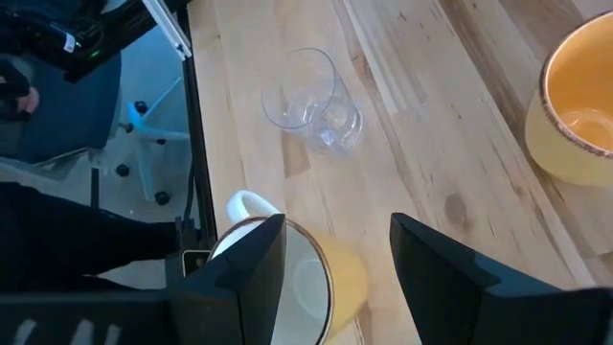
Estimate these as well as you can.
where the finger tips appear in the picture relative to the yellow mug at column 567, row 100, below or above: Below.
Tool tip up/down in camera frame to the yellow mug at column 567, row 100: Up.
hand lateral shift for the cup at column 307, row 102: Left by 0.015 m.
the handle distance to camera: 0.238 m.
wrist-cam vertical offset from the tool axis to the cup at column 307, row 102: Up by 0.006 m.
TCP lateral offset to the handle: Left by 0.061 m.
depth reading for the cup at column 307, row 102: 0.352 m.
